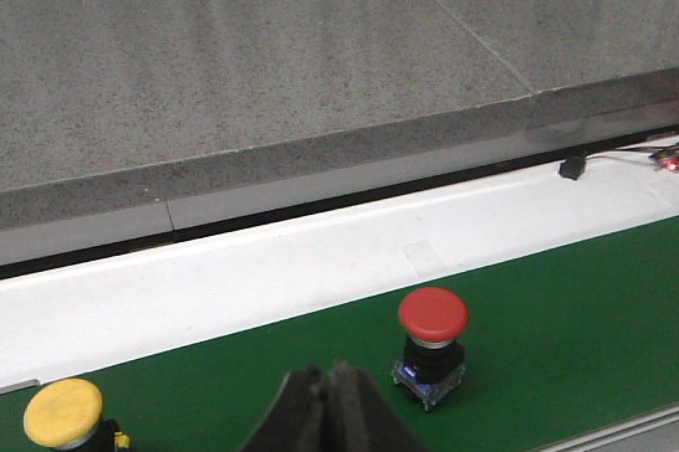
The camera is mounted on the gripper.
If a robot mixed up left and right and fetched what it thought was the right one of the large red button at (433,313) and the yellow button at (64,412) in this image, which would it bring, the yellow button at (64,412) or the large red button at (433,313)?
the yellow button

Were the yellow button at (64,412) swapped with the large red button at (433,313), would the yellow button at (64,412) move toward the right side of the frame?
yes

